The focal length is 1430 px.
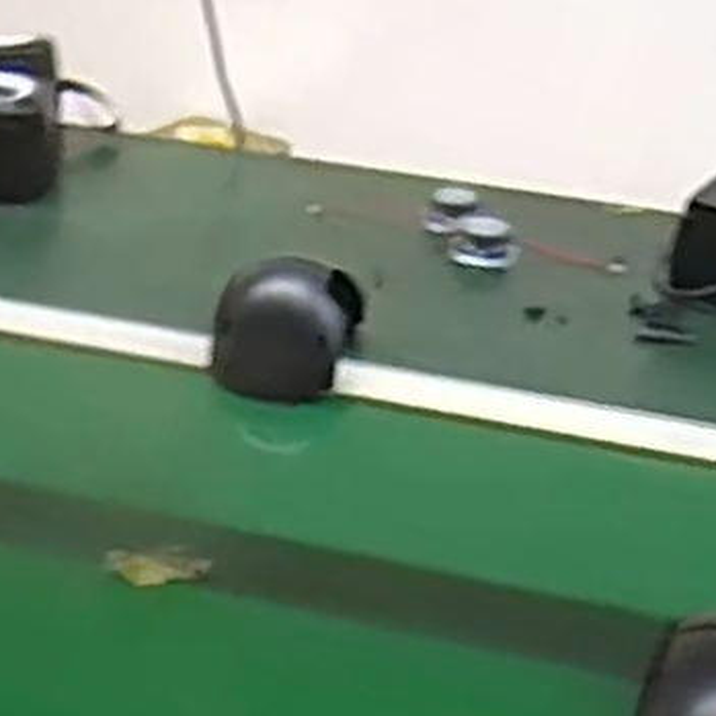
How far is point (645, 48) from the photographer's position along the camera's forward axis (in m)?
2.529

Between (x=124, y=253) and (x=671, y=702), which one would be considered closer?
(x=671, y=702)

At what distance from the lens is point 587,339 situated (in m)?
1.083

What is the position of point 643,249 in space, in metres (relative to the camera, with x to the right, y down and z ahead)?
(0.240, -0.092, 1.219)

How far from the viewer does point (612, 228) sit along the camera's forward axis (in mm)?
1257

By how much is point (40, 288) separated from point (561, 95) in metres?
1.579

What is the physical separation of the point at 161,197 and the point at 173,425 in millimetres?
423

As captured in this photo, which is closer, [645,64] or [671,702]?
[671,702]

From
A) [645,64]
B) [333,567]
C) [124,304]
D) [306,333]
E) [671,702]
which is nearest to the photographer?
[671,702]

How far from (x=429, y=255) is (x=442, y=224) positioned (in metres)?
0.044

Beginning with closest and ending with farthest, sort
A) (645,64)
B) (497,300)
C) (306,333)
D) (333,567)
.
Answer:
(333,567) < (306,333) < (497,300) < (645,64)

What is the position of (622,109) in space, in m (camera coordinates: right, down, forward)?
(0.478, -0.449, 2.608)

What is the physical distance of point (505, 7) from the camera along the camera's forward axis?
8.494 ft

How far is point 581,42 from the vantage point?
2568 mm

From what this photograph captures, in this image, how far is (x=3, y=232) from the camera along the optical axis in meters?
1.274

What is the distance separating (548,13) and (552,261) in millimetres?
1472

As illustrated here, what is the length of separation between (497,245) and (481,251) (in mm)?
14

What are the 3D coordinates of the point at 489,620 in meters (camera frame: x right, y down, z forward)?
(0.069, 0.138, 0.761)

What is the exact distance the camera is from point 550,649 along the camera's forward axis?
2.451ft

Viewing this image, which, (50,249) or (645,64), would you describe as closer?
(50,249)

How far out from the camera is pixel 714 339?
1109 millimetres

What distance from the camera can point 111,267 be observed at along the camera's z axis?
1278 millimetres

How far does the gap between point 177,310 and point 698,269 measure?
1.453 feet
